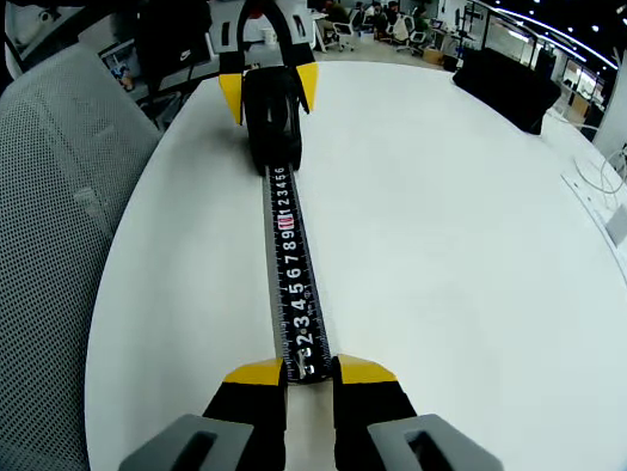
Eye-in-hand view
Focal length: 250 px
How far off is the surface at (x=222, y=136) from whoever took this picture in millimetres? Reply in plain English.
Answer:
Relative to the camera, the surface at (x=222, y=136) sits at a depth of 270 mm.
Estimate the camera's range to the surface at (x=437, y=91). In millimetres, please. Reply in plain English.
Answer:
The camera sees the surface at (x=437, y=91) at a depth of 385 mm.
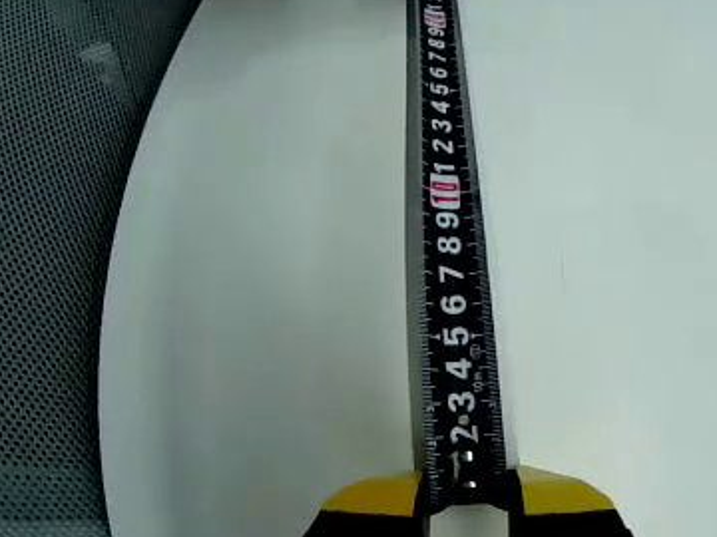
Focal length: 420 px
How far off is the surface at (x=604, y=8) from whoever took this picture in millimetres? Reply in plain English.
Answer:
Relative to the camera, the surface at (x=604, y=8) sits at a depth of 171 mm.
Estimate the camera's range to the surface at (x=658, y=160). In millimetres, please. Reply in plain English.
Answer:
The camera sees the surface at (x=658, y=160) at a depth of 139 mm.
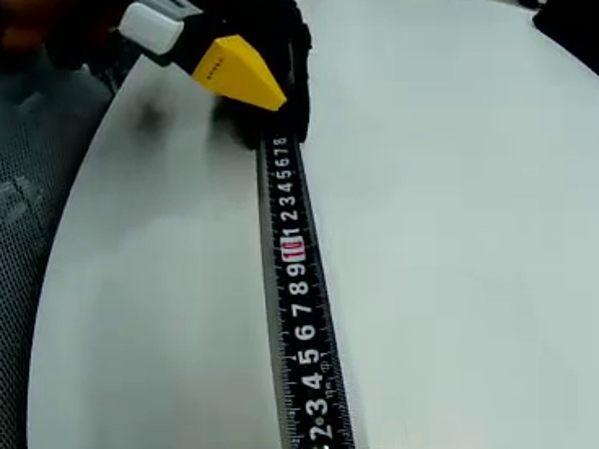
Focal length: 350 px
How far off is the surface at (x=550, y=230) from whoever took this picture in millimetres? Reply in plain English.
Answer:
Relative to the camera, the surface at (x=550, y=230) sits at a depth of 165 mm.
Estimate the camera's range to the surface at (x=458, y=220). In millimetres, please. Reply in plain English.
Answer:
The camera sees the surface at (x=458, y=220) at a depth of 171 mm.
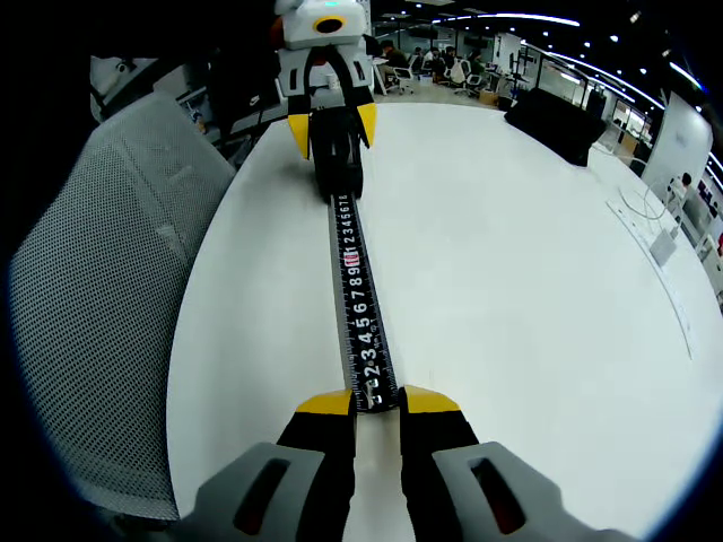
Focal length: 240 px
How far off is the surface at (x=216, y=211) from whoever took this picture in millimetres? Reply in plain English.
Answer:
Relative to the camera, the surface at (x=216, y=211) sits at a depth of 243 mm.
Estimate the camera's range to the surface at (x=425, y=120). In millimetres, please. Reply in plain English.
Answer:
The camera sees the surface at (x=425, y=120) at a depth of 385 mm.
